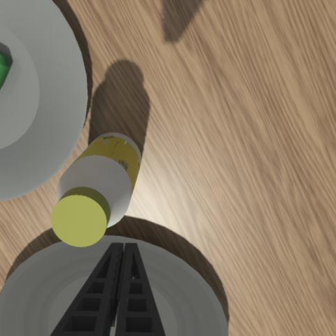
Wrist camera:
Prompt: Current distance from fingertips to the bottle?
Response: approximately 6.6 cm

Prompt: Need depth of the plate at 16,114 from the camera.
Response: approximately 30.8 cm

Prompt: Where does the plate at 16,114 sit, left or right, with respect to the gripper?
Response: left

